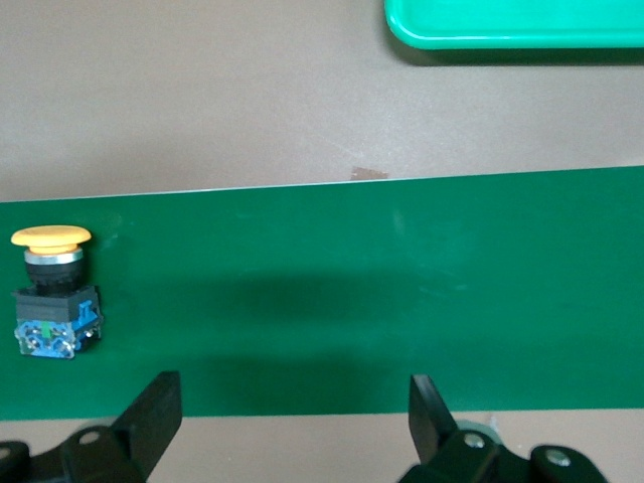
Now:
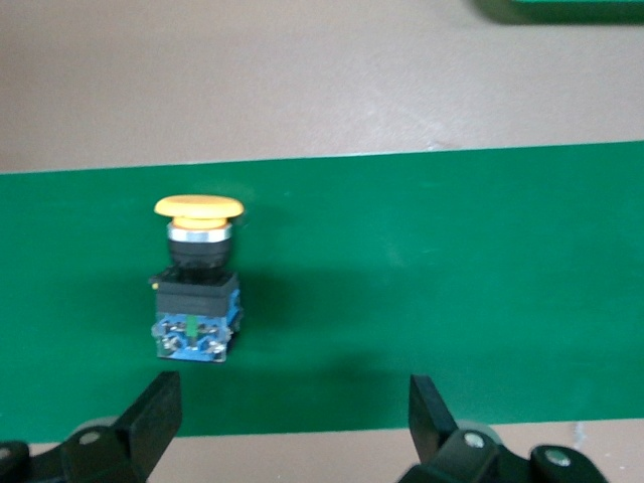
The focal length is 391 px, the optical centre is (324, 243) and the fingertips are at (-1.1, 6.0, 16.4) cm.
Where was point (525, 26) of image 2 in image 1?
[436, 67]
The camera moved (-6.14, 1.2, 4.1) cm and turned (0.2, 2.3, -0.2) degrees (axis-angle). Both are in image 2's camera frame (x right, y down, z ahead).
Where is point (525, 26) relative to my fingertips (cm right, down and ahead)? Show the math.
Same point in image 1: (436, 67)
Lens distortion: small
Without the rotation = (436, 67) rotated by (-0.2, -2.3, 0.2) degrees = (420, 71)
Shift in x = 420 - 525 = -105 px
Pixels from centre = 420 - 324 = 96 px
Depth = (focal length * move right - pixels from centre * move ahead) / shift = (391 * (-6.14) - 96 * 4.1) / (-105) = (-2400.74 - 393.6) / (-105) = -2794.34 / (-105) = 26.6 cm
Right of the camera ~ 13.9 cm
Down from the camera ~ -14.9 cm
Offset = (right, down, depth) - fingertips = (13.9, -14.9, 26.6) - (-1.1, 6.0, 16.4) = (15.0, -20.9, 10.2) cm
Between the fingers? no
